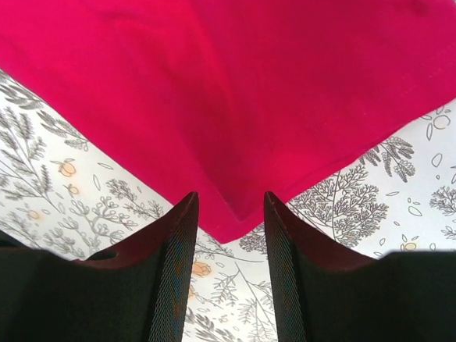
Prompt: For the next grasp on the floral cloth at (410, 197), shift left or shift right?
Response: Right.

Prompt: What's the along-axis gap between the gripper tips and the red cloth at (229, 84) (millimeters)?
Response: 56 mm.

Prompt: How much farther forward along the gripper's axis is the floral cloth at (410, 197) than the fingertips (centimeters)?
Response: 2.3 cm.

